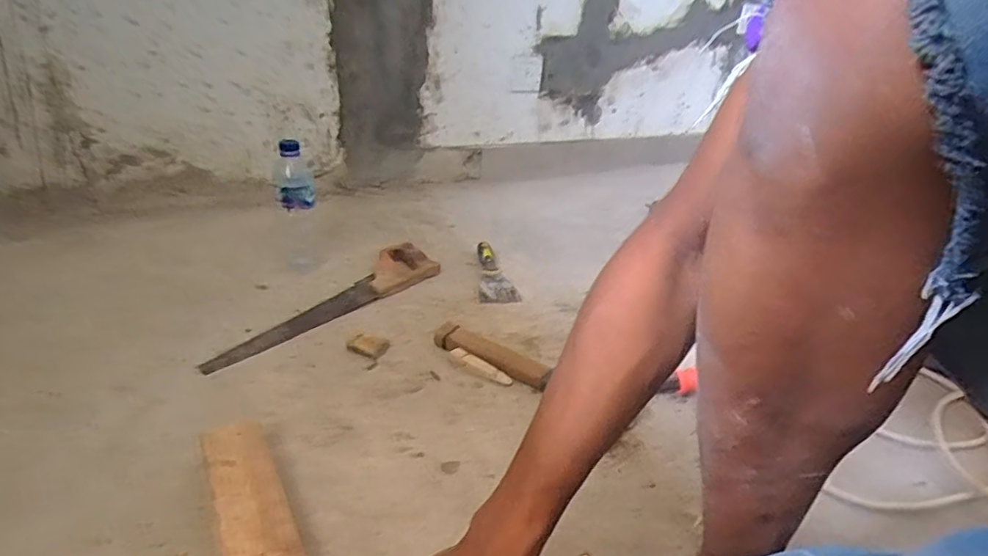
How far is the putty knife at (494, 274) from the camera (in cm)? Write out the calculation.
Edges: (479, 242), (516, 302)
Physical size parallel to the image plane ≈ 13.2 cm
Size in pixels = sqrt((516 - 479)^2 + (302 - 242)^2) = 70 px
Focal length ≈ 550 px
Depth = focal length * physical size / size in pixels = 550 * 13.2 / 70 = 103.7 cm
